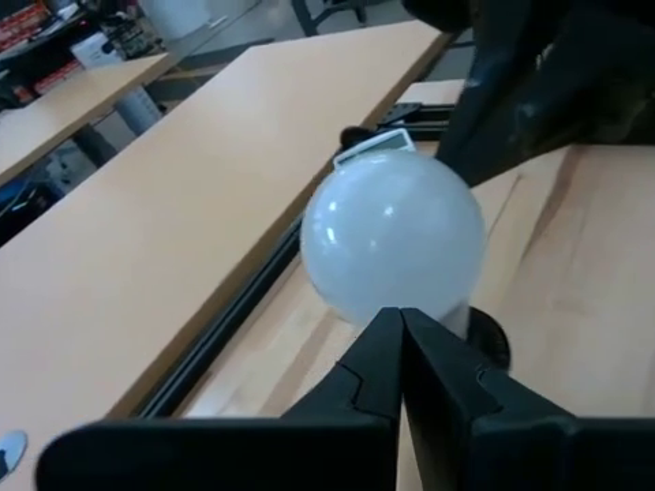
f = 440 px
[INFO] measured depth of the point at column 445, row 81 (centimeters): 81.8
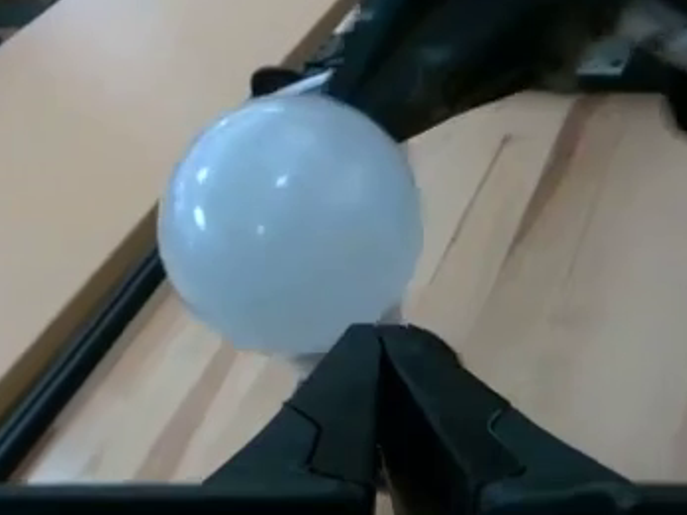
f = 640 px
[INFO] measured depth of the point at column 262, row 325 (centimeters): 12.7
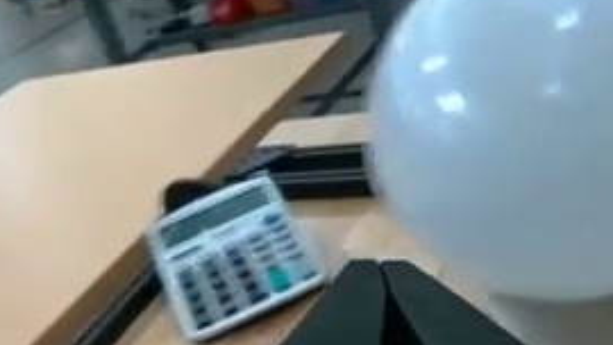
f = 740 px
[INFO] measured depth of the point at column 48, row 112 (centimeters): 128.2
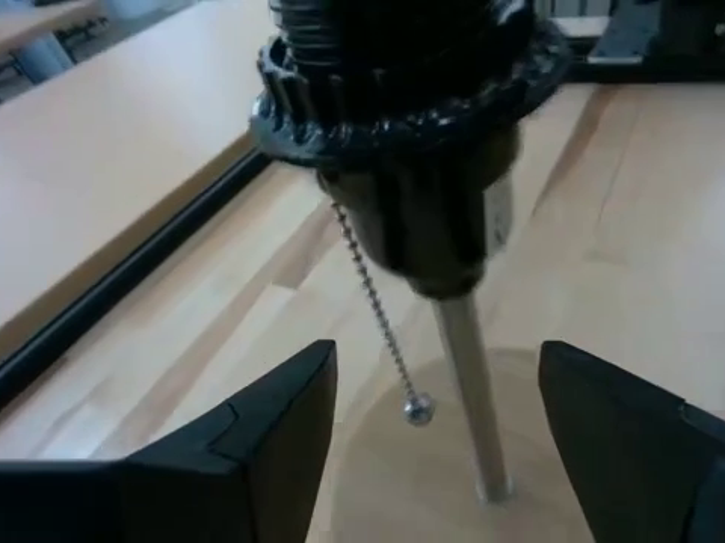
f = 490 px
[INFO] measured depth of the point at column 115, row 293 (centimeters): 41.8
